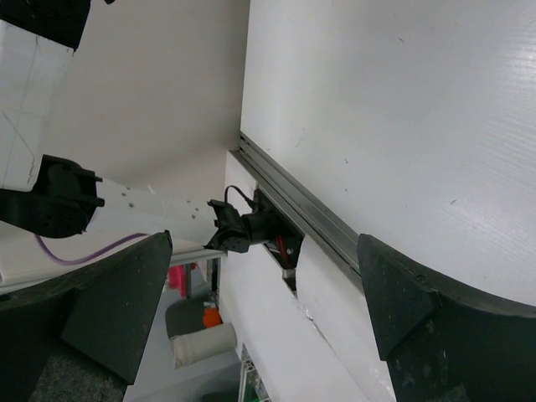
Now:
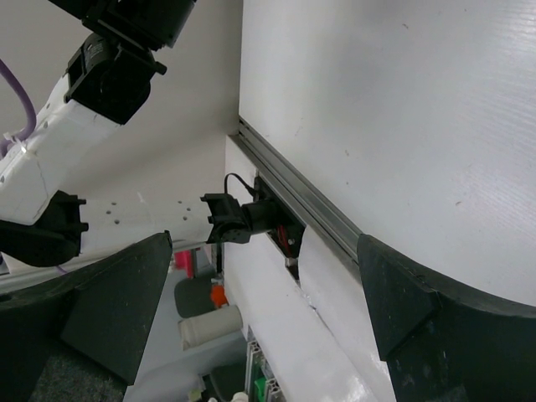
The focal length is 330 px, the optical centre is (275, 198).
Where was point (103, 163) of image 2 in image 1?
[105, 173]
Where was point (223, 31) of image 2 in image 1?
[228, 51]
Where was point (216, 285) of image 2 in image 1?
[209, 308]
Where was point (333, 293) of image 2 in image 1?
[331, 302]
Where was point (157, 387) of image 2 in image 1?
out of view
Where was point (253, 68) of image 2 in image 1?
[256, 85]
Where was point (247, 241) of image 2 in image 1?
[246, 250]
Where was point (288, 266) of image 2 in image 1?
[285, 278]
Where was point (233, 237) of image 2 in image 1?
[232, 245]
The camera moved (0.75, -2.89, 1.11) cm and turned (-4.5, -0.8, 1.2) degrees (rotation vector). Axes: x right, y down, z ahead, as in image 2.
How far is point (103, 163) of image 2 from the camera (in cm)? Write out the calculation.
Match in image 1: (105, 173)
Lens distortion: small
Without the rotation = (105, 173) rotated by (4.5, 0.8, -1.2) degrees = (109, 151)
Disparity in y = 151 - 163 = -12 px
Pixels from centre = 151 - 198 = -47 px
Depth = (focal length * move down - pixels from centre * move ahead) / disparity = (330 * (-2.89) - (-47) * 1.11) / (-12) = (-953.7 - (-52.17)) / (-12) = -901.53 / (-12) = 75.1 cm
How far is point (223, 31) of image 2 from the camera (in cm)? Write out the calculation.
Match in image 1: (228, 51)
Lens distortion: small
Without the rotation = (228, 51) rotated by (4.5, 0.8, -1.2) degrees = (227, 20)
Disparity in y = 20 - 31 = -11 px
Pixels from centre = 20 - 198 = -178 px
Depth = (focal length * move down - pixels from centre * move ahead) / disparity = (330 * (-2.89) - (-178) * 1.11) / (-11) = (-953.7 - (-197.58)) / (-11) = -756.12 / (-11) = 68.7 cm
